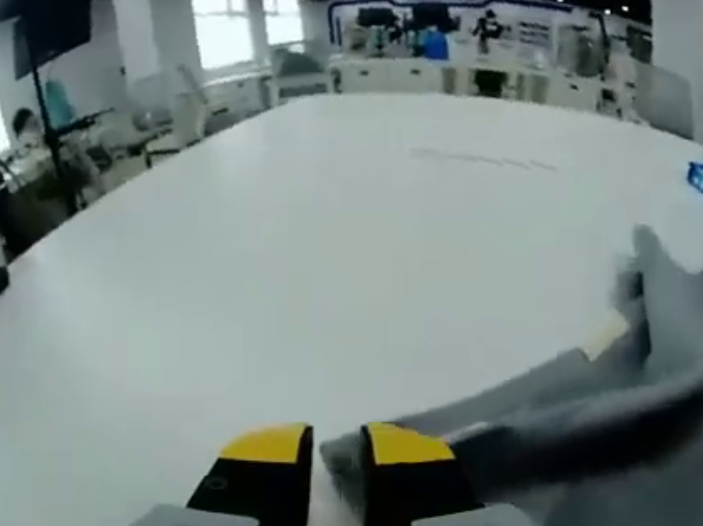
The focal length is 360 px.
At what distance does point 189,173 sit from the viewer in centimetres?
51.3

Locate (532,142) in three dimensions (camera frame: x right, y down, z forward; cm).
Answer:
(30.7, -20.4, 52.3)

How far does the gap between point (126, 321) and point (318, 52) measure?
8.899 feet

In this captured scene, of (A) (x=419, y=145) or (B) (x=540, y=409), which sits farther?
(A) (x=419, y=145)

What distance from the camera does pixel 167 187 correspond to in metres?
0.472

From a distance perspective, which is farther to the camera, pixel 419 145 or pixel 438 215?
pixel 419 145

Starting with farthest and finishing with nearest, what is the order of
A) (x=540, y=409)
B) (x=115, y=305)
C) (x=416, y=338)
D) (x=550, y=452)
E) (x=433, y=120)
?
(x=433, y=120) → (x=115, y=305) → (x=416, y=338) → (x=540, y=409) → (x=550, y=452)

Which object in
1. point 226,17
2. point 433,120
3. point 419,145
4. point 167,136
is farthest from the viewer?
point 226,17

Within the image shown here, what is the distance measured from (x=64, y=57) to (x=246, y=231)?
4.344 metres

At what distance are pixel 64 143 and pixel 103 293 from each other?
5.701 ft

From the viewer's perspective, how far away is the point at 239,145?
0.622 meters

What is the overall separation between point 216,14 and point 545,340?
5.919 meters

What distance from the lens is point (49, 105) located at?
102.0cm

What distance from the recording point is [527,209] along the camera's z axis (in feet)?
1.053

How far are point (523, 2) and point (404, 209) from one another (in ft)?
21.878

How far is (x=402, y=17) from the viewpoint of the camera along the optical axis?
4655 millimetres

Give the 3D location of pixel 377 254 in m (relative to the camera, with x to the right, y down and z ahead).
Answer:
(0.020, -0.007, 0.273)

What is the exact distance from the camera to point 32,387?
168 millimetres

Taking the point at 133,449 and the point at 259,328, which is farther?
the point at 259,328

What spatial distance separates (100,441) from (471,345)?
217 millimetres

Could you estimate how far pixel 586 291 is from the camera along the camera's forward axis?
215 mm

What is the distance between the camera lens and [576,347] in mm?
176

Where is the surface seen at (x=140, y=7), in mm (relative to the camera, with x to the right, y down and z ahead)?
(-2134, -2718, 2509)
